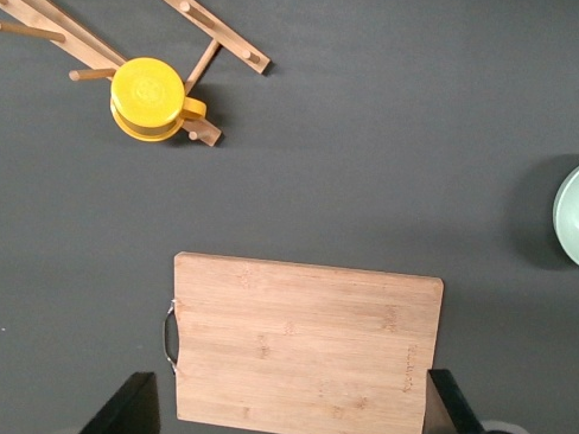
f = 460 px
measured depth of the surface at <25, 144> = 0.60 m
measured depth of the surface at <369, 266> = 0.55 m
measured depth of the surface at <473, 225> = 0.52 m
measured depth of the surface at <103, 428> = 0.12 m
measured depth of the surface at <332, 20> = 0.50 m
